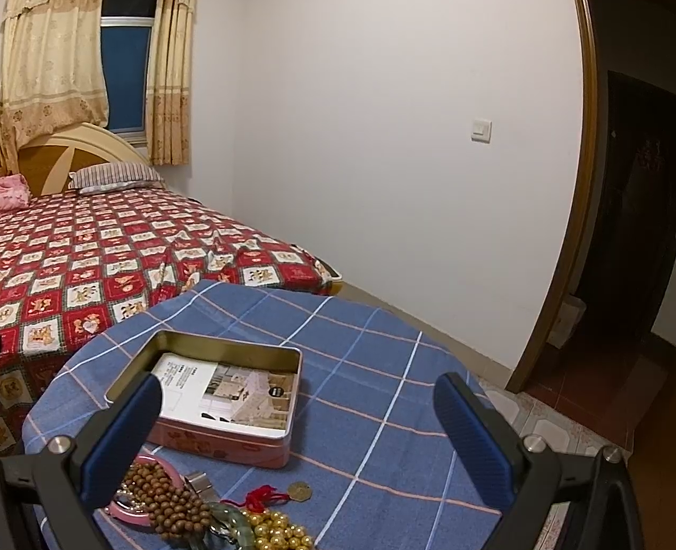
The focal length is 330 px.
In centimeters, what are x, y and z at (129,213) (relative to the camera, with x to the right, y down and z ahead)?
(-86.9, -27.1, 115.5)

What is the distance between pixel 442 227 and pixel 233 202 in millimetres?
1921

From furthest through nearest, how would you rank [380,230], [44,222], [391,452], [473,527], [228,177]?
1. [228,177]
2. [380,230]
3. [44,222]
4. [391,452]
5. [473,527]

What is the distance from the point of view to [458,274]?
1.442 meters

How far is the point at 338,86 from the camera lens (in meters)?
1.650

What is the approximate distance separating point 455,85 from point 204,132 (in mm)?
1977

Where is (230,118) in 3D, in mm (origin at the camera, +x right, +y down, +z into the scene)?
(-874, -1335, 2425)

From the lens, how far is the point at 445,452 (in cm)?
31.0

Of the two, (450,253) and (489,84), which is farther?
(450,253)

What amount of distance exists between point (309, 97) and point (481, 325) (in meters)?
1.634

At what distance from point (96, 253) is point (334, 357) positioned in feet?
2.339

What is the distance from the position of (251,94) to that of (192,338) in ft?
7.894

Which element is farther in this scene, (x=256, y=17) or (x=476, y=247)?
(x=256, y=17)

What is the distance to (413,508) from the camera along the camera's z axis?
245mm

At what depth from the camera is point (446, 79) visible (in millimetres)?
1231

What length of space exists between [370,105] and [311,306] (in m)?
1.371

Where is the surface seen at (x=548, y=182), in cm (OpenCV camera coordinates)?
(84.8, -36.4, 105.8)

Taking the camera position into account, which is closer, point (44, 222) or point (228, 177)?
point (44, 222)

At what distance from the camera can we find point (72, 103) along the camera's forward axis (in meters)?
1.408

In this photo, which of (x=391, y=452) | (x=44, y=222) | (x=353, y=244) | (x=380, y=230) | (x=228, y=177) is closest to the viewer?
(x=391, y=452)

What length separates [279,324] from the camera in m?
0.529

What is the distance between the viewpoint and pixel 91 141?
163.4cm

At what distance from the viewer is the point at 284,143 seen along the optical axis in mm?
2078
